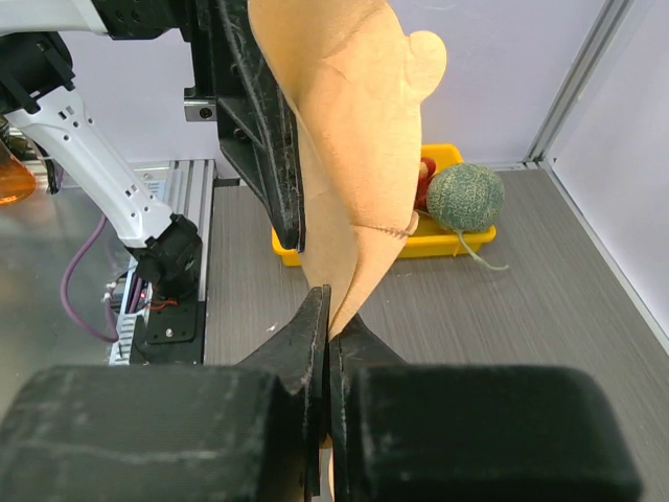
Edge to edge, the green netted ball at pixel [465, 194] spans eleven centimetres.
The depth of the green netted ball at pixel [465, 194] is sixty-one centimetres.
